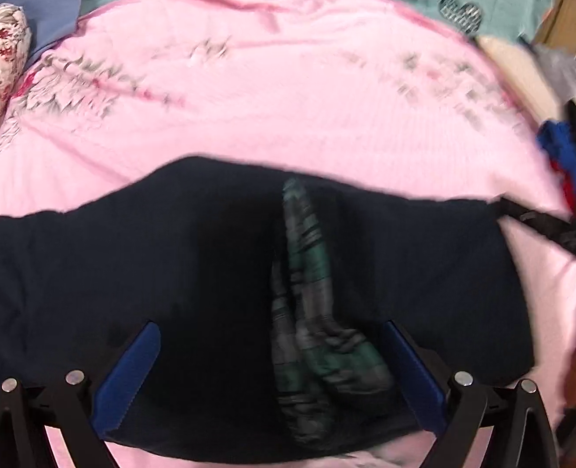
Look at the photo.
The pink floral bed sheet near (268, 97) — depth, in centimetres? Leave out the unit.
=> 23.6
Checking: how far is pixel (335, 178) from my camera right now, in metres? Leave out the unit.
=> 0.204
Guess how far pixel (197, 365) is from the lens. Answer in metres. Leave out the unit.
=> 0.111
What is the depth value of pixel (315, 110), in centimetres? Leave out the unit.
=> 23.6
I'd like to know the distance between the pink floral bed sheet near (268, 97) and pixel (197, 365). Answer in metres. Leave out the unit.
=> 0.230
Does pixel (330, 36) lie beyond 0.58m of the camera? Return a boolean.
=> False
